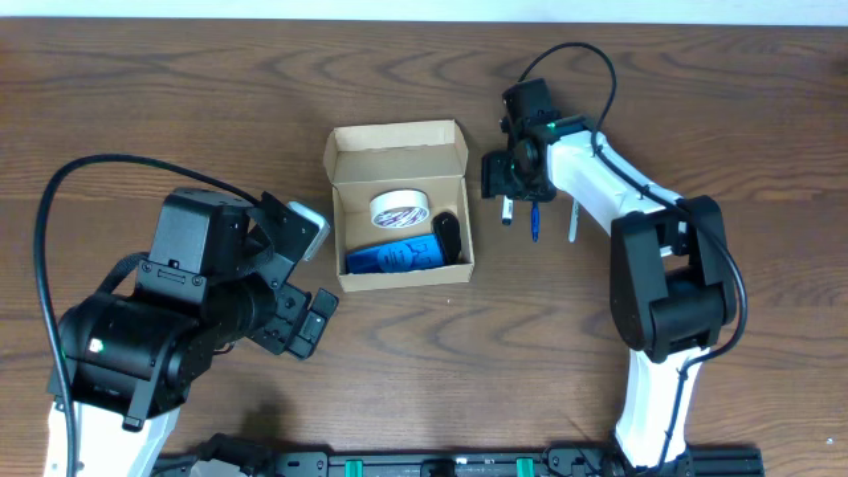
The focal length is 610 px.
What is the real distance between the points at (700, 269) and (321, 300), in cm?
34.7
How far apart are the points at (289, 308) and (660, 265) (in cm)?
32.5
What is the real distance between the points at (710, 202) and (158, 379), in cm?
45.9
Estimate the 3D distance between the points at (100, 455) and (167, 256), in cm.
13.3
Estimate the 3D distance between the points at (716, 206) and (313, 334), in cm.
37.5
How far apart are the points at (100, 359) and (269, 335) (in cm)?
18.6
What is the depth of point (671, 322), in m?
0.526
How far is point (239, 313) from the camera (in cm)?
48.7
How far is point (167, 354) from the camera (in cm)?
37.4
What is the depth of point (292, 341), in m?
0.554
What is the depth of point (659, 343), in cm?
53.3
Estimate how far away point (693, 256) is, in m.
0.565
